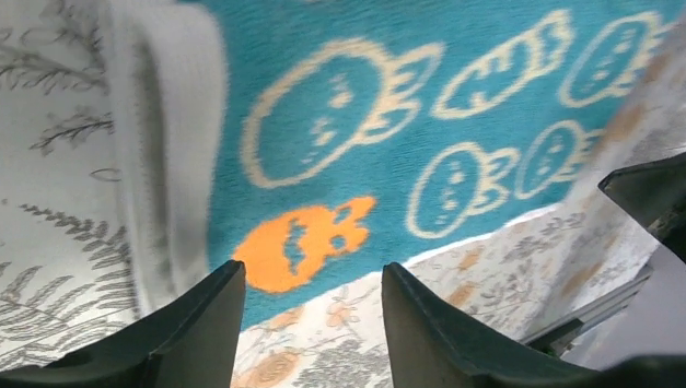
[INFO] measured depth of the point at 600,305: 0.65 meters.
[INFO] measured depth of the point at 23,49: 0.10 meters.
[INFO] measured depth of the point at 553,33: 0.19 meters.
[INFO] measured depth of the point at 507,179: 0.24 meters.
[INFO] measured depth of the point at 415,356: 0.09 meters.
[INFO] measured depth of the point at 605,95: 0.25 meters.
[INFO] the point at 516,251 range from camera: 0.35 meters.
